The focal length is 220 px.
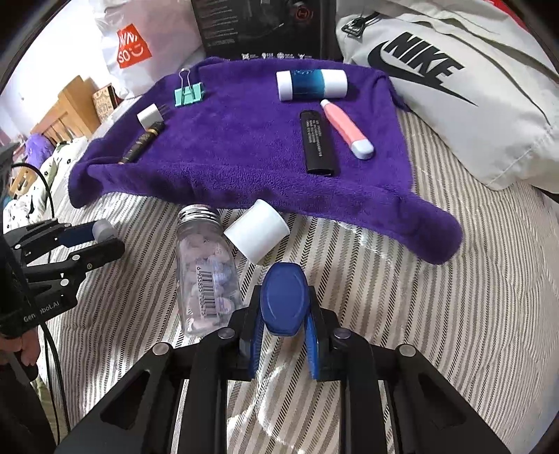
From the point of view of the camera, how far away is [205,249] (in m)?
0.12

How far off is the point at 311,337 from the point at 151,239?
0.15 meters

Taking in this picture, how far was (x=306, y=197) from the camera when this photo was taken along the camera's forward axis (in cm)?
12.5

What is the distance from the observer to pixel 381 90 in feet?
0.55

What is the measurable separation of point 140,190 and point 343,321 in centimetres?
20.0

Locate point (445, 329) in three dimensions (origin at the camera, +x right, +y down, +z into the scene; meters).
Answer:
(0.112, 0.063, 0.108)

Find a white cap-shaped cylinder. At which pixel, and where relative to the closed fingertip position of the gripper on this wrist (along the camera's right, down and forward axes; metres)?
[257, 236], offset (-0.016, -0.037, -0.008)

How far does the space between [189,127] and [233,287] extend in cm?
19.3

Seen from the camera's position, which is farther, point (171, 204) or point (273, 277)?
point (171, 204)

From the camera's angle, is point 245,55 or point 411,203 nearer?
point 411,203

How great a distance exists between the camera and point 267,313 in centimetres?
9.1

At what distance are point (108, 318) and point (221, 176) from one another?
0.15m

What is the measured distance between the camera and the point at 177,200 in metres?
0.16

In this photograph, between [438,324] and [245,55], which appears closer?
[438,324]

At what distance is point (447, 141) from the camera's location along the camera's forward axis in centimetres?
16.7

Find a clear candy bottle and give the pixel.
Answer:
(206, 272)

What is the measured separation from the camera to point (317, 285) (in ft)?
0.43

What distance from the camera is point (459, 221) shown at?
0.460 ft

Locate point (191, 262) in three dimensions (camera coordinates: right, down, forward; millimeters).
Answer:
(-51, 13, 109)
